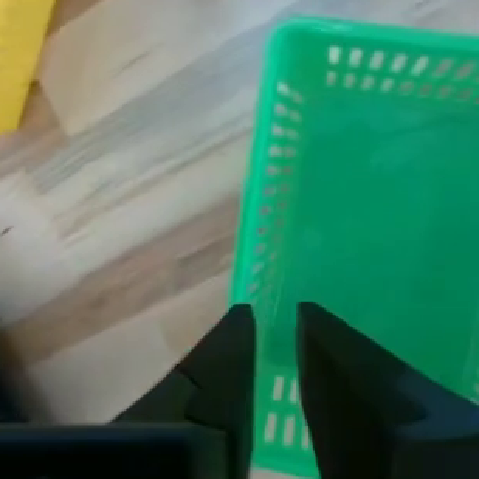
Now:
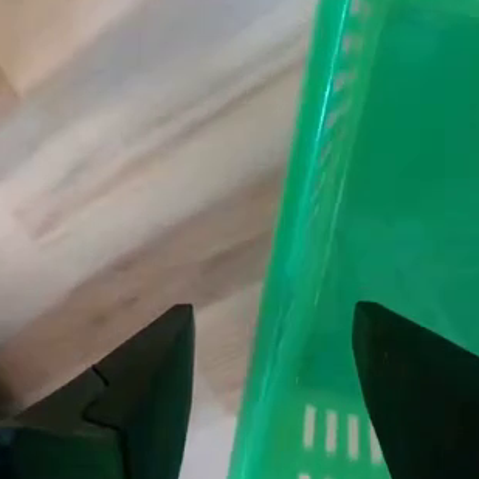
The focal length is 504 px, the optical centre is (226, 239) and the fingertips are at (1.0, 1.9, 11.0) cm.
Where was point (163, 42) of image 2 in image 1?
[168, 109]
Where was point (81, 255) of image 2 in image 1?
[95, 250]
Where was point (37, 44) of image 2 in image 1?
[85, 105]
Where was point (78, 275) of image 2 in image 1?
[90, 265]
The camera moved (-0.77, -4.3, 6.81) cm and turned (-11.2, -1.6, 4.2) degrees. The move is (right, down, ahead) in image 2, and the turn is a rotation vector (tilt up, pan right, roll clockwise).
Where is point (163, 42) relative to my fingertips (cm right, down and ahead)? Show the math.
In image 1: (168, 109)
Lens distortion: small
With the camera's turn undone = (168, 109) rotated by (11.2, 1.6, -4.2) degrees = (165, 2)
Parallax in y = 2 − 42 = -40 px
Pixels from centre = 2 − 239 = -237 px
Depth = (focal length × move down − pixels from centre × move ahead) / parallax = (504 × (-4.3) − (-237) × 6.81) / (-40) = (-2167.2 − (-1613.97)) / (-40) = -553.23 / (-40) = 13.8 cm
Right of the camera = (x − centre x) × depth / focal length = (163 − 226) × 13.8 / 504 = -1.7 cm
Down from the camera = (y − centre y) × depth / focal length = (42 − 239) × 13.8 / 504 = -5.4 cm
Offset = (right, down, depth) − fingertips = (-1.7, -5.4, 13.8) − (1.0, 1.9, 11.0) = (-2.7, -7.3, 2.8) cm
Between the fingers? no
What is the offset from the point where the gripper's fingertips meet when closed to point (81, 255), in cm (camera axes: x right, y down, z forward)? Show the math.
In image 1: (95, 250)
Lens distortion: small
With the camera's turn undone = (95, 250) rotated by (11.2, 1.6, -4.2) degrees = (106, 160)
Parallax in y = 160 − 255 = -95 px
Pixels from centre = 160 − 239 = -79 px
Depth = (focal length × move down − pixels from centre × move ahead) / parallax = (504 × (-4.3) − (-79) × 6.81) / (-95) = (-2167.2 − (-537.99)) / (-95) = -1629.21 / (-95) = 17.1 cm
Right of the camera = (x − centre x) × depth / focal length = (81 − 226) × 17.1 / 504 = -4.9 cm
Down from the camera = (y − centre y) × depth / focal length = (255 − 239) × 17.1 / 504 = 0.5 cm
Offset = (right, down, depth) − fingertips = (-4.9, 0.5, 17.1) − (1.0, 1.9, 11.0) = (-5.9, -1.4, 6.1) cm
Between the fingers? no
